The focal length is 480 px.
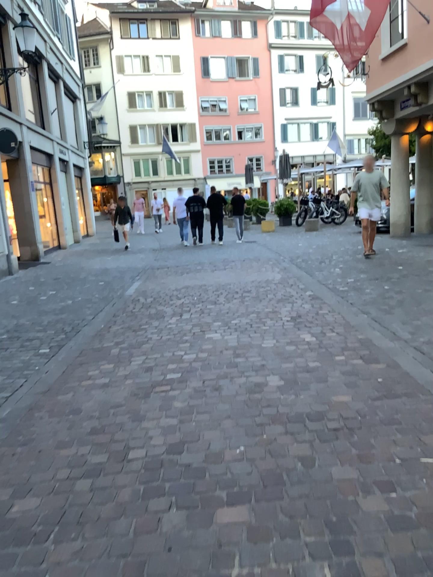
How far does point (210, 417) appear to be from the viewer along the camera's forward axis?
278 centimetres

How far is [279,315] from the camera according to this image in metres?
4.92

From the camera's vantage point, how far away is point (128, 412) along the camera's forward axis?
116 inches

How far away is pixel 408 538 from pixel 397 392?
1345 mm

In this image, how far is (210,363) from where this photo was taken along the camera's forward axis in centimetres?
370

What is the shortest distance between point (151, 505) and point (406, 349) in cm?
252

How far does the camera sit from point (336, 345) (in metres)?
3.91

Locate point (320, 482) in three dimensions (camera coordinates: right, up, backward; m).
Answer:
(0.45, -0.86, -2.05)

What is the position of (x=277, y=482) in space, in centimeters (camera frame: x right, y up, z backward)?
(27, -87, -208)

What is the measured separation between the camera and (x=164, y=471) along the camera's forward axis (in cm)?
225

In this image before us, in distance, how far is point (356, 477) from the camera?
2.06 meters

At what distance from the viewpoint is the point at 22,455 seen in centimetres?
259

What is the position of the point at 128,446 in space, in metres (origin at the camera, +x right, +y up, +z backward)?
(-0.46, -0.86, -2.53)

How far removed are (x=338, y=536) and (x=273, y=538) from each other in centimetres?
23

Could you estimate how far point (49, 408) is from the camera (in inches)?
126

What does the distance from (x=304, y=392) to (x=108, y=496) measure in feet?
4.57

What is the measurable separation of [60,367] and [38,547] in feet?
7.54
